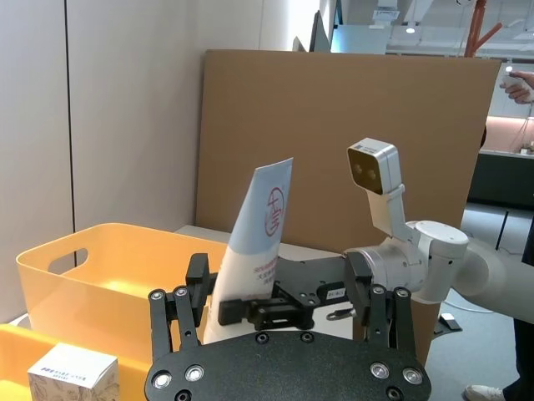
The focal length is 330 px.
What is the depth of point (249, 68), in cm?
87.3
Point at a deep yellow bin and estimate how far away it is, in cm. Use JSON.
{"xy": [92, 307], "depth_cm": 40.2}
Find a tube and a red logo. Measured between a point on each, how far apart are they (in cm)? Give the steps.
Tube: at (245, 277), depth ≈ 25.0 cm
Red logo: at (275, 202), depth ≈ 23.7 cm
Offset across the image ≈ 6.1 cm
Depth offset = 25.0 - 23.7 = 1.3 cm
Straight-line distance = sqrt(offset across the image^2 + depth offset^2) = sqrt(6.1^2 + 1.3^2) = 6.2 cm
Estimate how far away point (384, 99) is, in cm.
78.3
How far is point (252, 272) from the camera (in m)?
0.249
